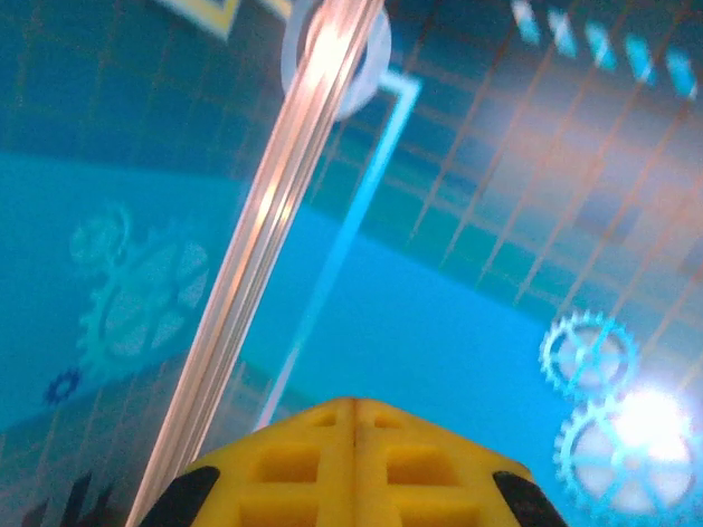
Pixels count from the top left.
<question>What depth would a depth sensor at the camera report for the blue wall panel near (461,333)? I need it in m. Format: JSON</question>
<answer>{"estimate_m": 0.418}</answer>
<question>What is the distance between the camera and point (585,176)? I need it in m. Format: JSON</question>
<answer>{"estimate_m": 0.371}</answer>
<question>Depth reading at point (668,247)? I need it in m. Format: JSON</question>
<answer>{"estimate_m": 0.358}</answer>
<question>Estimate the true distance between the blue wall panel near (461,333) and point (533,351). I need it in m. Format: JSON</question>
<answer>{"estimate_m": 0.067}</answer>
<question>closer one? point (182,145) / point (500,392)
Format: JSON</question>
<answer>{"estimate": "point (182,145)"}</answer>
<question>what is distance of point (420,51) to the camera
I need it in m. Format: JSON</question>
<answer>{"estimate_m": 0.398}</answer>
